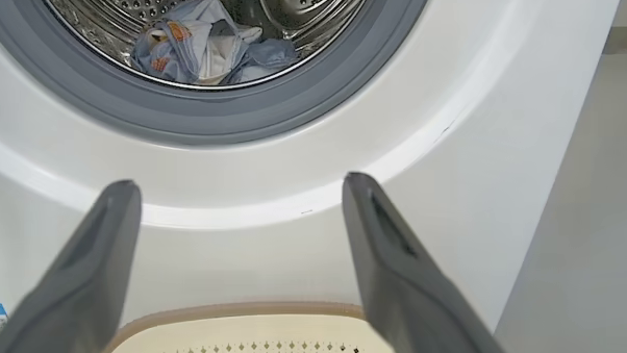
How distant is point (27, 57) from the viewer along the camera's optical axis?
31.8 cm

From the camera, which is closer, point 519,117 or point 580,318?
point 519,117

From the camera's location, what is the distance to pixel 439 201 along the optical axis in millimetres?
433

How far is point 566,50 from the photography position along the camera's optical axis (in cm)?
35.8

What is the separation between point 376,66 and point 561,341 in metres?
0.41

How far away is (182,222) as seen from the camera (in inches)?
16.34

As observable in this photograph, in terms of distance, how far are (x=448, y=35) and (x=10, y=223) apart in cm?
36.1

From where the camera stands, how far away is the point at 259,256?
0.45 m

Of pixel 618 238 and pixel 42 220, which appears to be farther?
pixel 618 238

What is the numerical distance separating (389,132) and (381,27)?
88 mm

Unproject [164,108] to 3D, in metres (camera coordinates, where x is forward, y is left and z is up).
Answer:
(0.371, 0.112, 0.050)

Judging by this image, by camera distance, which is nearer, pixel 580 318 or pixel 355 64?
pixel 355 64

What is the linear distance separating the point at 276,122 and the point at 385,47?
0.10m

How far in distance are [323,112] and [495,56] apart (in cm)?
12.6

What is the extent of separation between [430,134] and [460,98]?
0.04 meters

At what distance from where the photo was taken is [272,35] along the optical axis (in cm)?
62.9

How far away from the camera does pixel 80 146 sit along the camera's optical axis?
0.37 meters

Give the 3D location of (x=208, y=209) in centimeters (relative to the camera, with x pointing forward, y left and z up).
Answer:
(42.2, 8.6, -2.8)

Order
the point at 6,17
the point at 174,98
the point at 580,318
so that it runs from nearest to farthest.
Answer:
the point at 6,17, the point at 174,98, the point at 580,318

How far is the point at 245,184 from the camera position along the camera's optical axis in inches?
16.30

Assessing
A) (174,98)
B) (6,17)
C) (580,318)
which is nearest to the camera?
(6,17)

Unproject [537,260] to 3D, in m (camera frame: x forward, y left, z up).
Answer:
(0.684, -0.277, -0.102)

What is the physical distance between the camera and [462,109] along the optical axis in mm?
380
